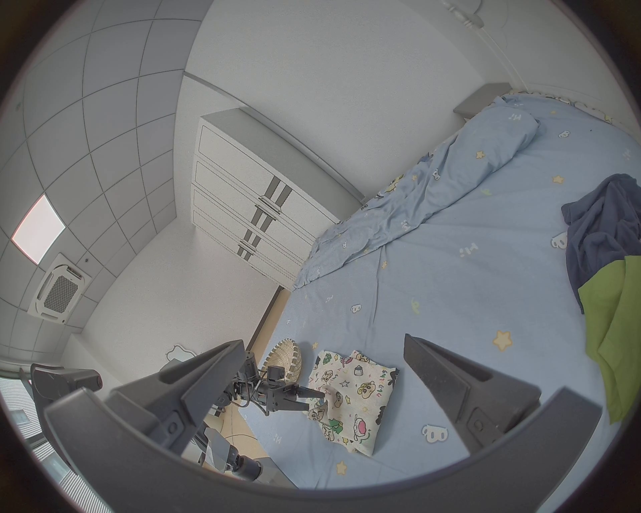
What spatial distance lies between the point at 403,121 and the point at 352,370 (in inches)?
65.78

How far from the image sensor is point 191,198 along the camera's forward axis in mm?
1743

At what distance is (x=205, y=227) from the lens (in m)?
2.142

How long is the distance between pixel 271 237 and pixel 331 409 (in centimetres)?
170.4

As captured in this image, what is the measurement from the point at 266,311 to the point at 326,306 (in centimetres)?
323.4

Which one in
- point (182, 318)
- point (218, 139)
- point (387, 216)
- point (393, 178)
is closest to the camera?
point (387, 216)

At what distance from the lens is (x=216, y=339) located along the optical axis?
9.427 ft

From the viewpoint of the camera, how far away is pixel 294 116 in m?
1.297

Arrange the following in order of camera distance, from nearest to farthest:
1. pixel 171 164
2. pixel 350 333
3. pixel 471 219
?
pixel 471 219
pixel 350 333
pixel 171 164

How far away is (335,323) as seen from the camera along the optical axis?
66.3cm

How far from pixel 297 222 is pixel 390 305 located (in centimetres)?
125.6

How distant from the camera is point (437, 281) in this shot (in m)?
0.396

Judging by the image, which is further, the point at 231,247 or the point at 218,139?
the point at 231,247

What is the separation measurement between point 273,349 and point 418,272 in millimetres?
746

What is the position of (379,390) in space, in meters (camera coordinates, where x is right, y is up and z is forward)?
(0.126, -0.280, 0.296)

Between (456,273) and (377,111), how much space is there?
1439 mm

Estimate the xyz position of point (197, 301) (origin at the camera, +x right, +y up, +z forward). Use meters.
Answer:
(-2.415, -0.871, 2.924)

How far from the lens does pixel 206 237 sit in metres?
3.432

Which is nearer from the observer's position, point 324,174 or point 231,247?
point 324,174

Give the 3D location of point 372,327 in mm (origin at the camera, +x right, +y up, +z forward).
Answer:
(160, -211, 490)

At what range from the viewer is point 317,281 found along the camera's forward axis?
1111 mm

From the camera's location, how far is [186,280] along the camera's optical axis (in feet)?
9.674

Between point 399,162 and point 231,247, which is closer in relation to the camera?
point 399,162
